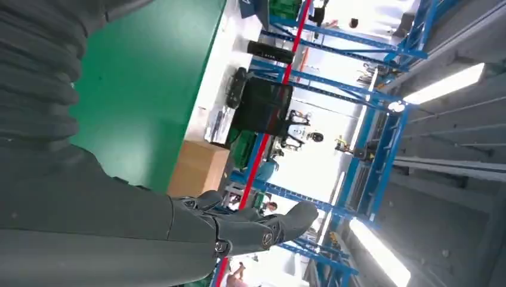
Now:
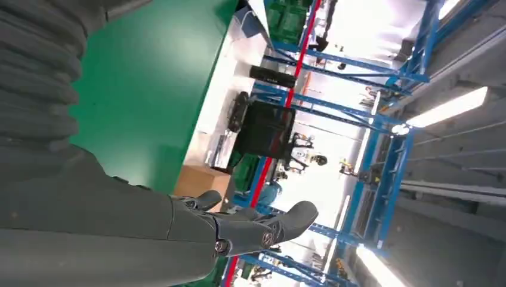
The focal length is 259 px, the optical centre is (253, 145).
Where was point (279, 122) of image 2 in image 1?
[276, 100]
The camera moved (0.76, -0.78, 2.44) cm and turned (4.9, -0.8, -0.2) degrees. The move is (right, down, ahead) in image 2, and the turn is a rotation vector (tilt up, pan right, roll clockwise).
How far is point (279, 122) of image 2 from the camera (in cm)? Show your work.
In image 1: (276, 100)
Lens distortion: small
With the camera's turn undone = (276, 100) rotated by (-4.9, 0.8, 0.2) degrees = (279, 123)
Parallax in y = 123 - 122 = 1 px, too small to triangulate
Depth by eye ≈ 212.2 cm
